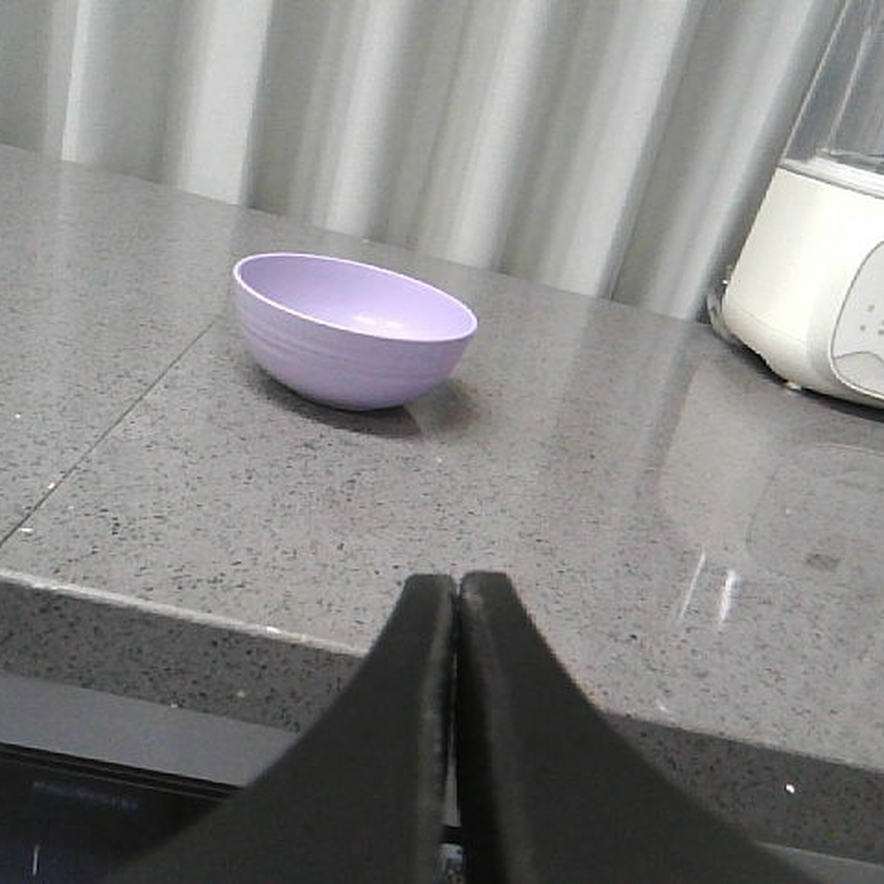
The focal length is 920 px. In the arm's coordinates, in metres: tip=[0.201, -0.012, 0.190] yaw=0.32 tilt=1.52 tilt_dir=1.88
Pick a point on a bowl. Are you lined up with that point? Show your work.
Bowl: pixel (358, 336)
Where the gripper would land if lowered straight down: below the picture
Gap right in the picture: about -0.028 m
Gap up in the picture: about 0.328 m
Picture right, in the arm's axes = (cos(yaw), sin(yaw)) = (cos(0.32), sin(0.32)) = (0.949, 0.315)
Picture up, in the arm's axes = (-sin(yaw), cos(yaw)) = (-0.315, 0.949)
Move = gap right * picture right + gap up * picture up = -0.028 * (0.949, 0.315) + 0.328 * (-0.315, 0.949) = (-0.130, 0.302) m
New position = tip + move = (0.201, -0.012) + (-0.130, 0.302) = (0.071, 0.290) m
Distance to move = sqrt((-0.130)^2 + 0.302^2) = 0.329 m
Lined up (within 0.02 m)? 0.329 >= 0.02, so no
